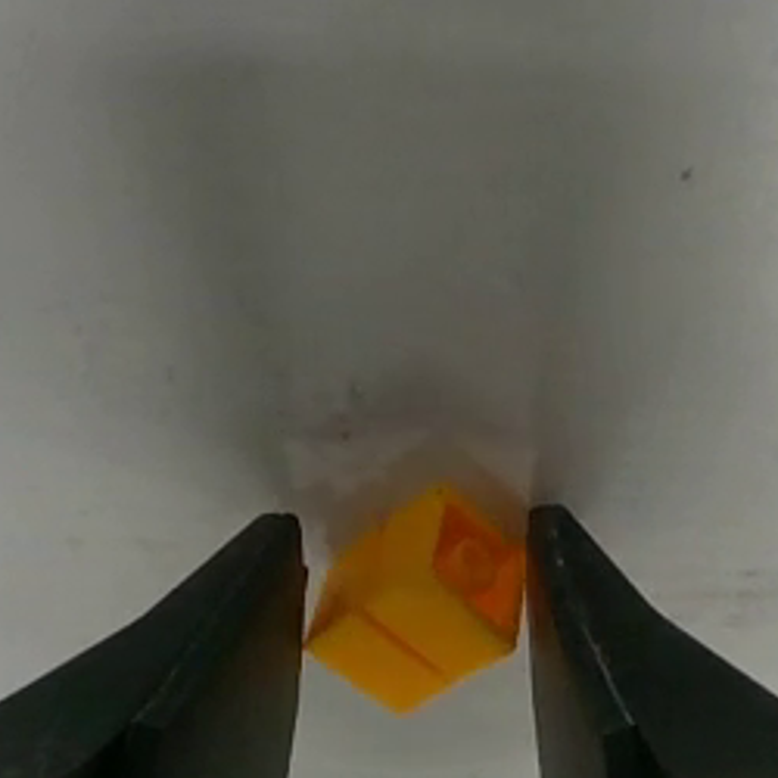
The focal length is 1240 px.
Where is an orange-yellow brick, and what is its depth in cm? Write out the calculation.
Location: (421, 602)
Endpoints: (356, 687), (489, 527)
Size in pixels = sqrt((489 - 356)**2 + (687 - 527)**2) = 208 px
True size ~ 2.5 cm
Depth = focal length * true size / size in pixels = 1240 * 2.5 / 208 = 14.9 cm
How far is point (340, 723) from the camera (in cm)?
18.0
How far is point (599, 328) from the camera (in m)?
0.133
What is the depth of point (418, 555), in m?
0.141
